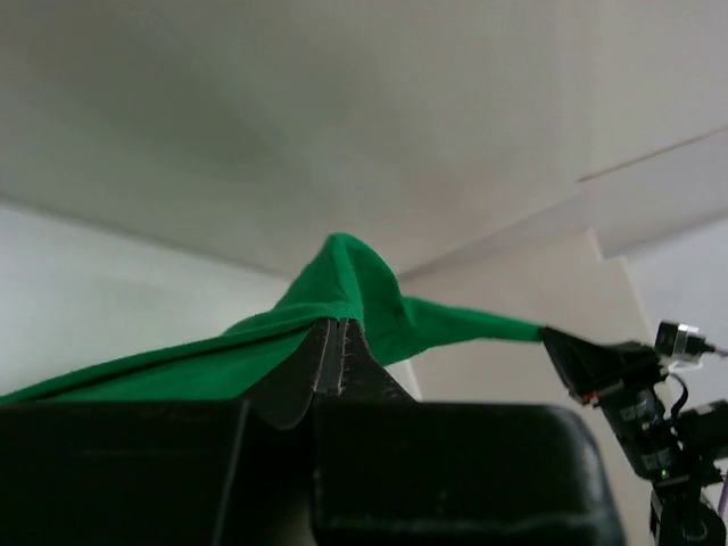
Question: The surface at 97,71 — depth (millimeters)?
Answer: 341 mm

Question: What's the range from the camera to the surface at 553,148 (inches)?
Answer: 26.3 in

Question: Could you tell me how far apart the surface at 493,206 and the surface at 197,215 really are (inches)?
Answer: 20.3 in

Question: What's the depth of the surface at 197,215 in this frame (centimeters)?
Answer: 57.2 cm

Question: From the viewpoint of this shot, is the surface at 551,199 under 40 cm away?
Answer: no

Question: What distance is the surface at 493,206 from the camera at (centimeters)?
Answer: 81.3 cm

